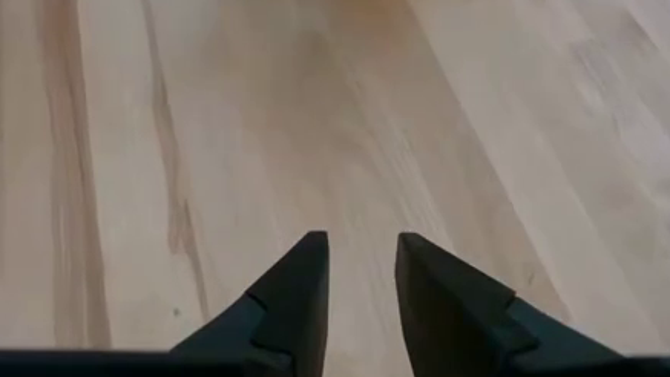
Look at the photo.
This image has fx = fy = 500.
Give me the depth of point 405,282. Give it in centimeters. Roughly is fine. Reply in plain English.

In camera coordinates, point 405,282 has a depth of 10 cm.

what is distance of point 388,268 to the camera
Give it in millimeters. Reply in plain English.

In this image, the depth of point 388,268 is roughly 263 mm.

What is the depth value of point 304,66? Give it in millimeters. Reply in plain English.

Relative to the camera, point 304,66 sits at a depth of 314 mm.

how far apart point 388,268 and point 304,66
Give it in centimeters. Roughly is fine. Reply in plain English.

Point 388,268 and point 304,66 are 14 cm apart.

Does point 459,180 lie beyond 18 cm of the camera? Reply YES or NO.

YES

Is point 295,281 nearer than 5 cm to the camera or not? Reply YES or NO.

NO

